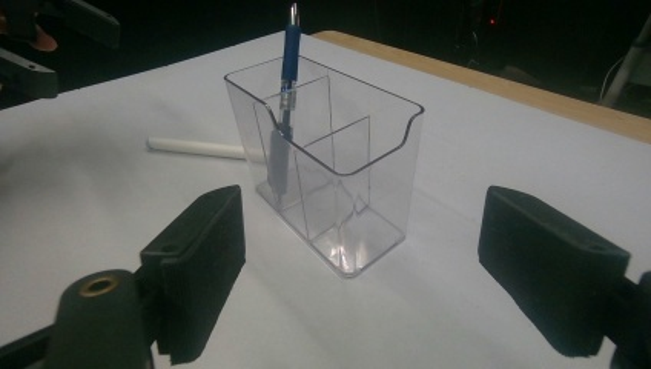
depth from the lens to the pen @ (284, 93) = 21.5 centimetres
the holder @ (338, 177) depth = 16.1 centimetres
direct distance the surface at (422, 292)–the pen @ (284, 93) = 15.3 centimetres
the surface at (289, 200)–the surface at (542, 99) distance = 38.8 centimetres
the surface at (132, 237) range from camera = 25.7 centimetres
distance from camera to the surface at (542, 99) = 43.2 centimetres
